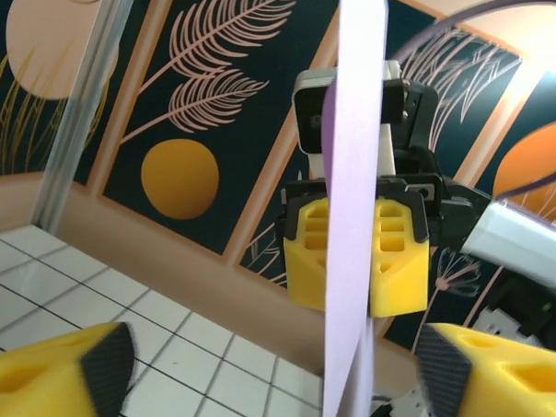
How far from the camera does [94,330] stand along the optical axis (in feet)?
0.275

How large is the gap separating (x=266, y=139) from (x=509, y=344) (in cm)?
70.2

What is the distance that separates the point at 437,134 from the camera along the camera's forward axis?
0.715m

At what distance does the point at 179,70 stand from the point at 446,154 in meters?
0.568

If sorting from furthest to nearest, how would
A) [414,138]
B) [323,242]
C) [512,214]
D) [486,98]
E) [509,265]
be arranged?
[486,98] → [509,265] → [512,214] → [414,138] → [323,242]

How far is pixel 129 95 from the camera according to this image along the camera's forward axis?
771 millimetres

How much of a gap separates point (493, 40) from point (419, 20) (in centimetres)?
14.1

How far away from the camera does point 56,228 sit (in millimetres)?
843

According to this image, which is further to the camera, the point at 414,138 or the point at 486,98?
the point at 486,98

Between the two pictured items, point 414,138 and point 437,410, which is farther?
point 414,138

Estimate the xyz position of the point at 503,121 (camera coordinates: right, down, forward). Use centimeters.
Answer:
(43.1, -16.7, 69.9)

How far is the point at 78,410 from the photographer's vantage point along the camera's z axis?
70mm

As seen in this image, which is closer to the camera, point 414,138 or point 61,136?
point 414,138

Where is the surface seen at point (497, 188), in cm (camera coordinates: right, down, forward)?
(43.5, -4.0, 72.4)

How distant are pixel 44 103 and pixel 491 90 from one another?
33.77 inches

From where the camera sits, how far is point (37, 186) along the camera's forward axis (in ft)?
2.555

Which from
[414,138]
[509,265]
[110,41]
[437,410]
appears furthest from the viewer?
[110,41]

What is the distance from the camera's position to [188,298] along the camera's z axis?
82.3cm

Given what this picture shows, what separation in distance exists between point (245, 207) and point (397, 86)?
61.2 cm

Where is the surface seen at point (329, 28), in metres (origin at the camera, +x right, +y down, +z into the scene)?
(0.098, -0.347, 0.698)

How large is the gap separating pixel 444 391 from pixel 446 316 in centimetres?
76.4

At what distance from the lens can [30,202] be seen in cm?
78.2

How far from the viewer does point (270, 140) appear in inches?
29.69
